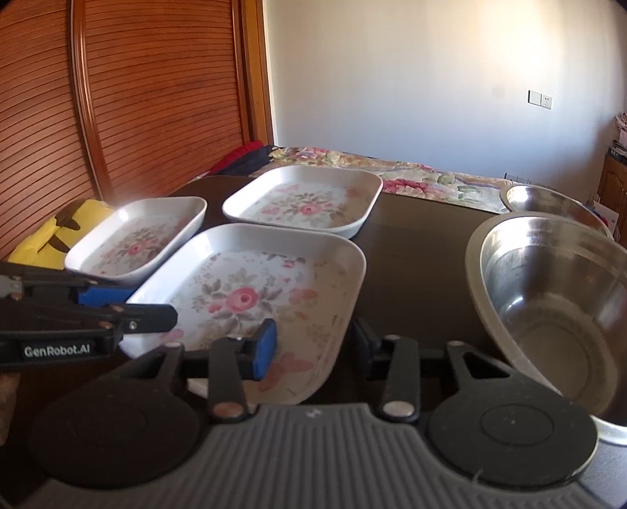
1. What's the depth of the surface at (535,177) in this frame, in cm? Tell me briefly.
The estimated depth of the surface at (535,177) from the camera is 151.4 centimeters.
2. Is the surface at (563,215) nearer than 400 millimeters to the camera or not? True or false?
true
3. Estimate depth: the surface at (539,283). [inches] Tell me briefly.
Measured from the camera, the surface at (539,283) is 6.7 inches away.
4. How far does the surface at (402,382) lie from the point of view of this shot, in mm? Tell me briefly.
The distance from the camera to the surface at (402,382) is 66 millimeters.
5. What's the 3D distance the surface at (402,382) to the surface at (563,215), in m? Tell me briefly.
The Euclidean distance from the surface at (402,382) to the surface at (563,215) measures 0.330 meters.
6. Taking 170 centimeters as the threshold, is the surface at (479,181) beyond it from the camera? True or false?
false
